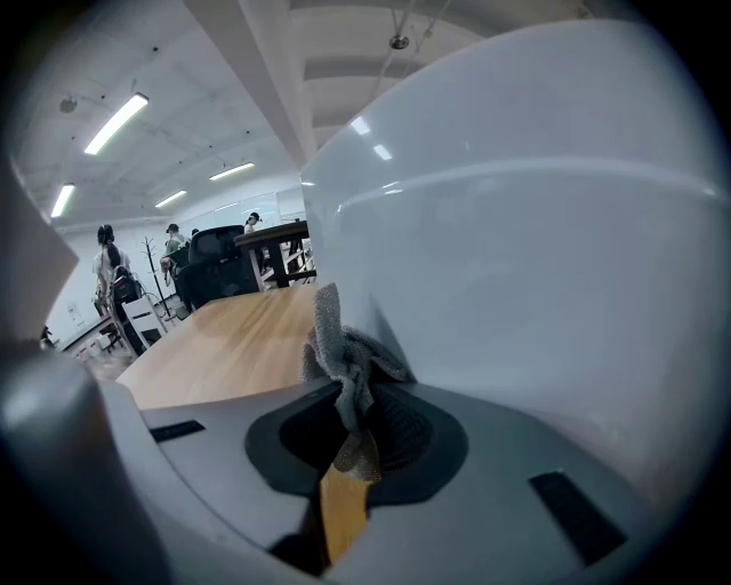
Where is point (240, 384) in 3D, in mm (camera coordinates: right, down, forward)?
(-211, 161, 237)

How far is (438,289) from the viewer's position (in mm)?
58

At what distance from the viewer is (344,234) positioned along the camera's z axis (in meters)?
0.109

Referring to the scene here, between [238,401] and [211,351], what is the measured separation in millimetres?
409

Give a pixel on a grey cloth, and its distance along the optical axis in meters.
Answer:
(338, 354), 0.097 meters

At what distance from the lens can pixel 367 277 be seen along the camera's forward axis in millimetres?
103

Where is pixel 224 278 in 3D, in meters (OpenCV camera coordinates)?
(-0.743, -0.065, 0.773)

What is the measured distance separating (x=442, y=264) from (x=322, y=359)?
80 millimetres

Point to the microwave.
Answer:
[538,253]

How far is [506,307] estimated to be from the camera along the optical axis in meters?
0.041

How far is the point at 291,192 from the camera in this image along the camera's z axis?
14.741 feet

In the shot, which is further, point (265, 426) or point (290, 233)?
point (290, 233)

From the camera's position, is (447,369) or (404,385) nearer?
(447,369)

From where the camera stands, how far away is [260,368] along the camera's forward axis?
10.80 inches

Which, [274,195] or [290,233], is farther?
[274,195]

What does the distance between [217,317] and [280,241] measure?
417 mm

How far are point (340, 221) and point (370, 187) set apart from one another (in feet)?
0.137

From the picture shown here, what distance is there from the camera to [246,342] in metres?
0.353

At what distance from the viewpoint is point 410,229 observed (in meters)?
0.061
